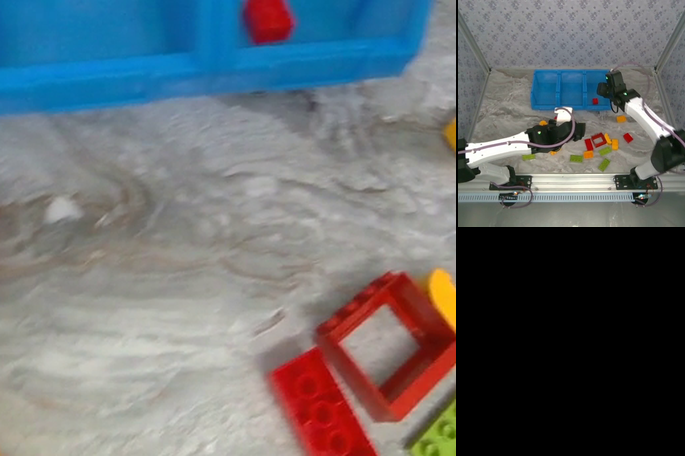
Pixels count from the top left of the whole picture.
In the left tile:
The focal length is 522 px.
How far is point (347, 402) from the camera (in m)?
0.304
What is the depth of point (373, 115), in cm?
40.3
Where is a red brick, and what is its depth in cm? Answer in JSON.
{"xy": [323, 413], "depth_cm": 28.3}
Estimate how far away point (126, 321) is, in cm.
30.7
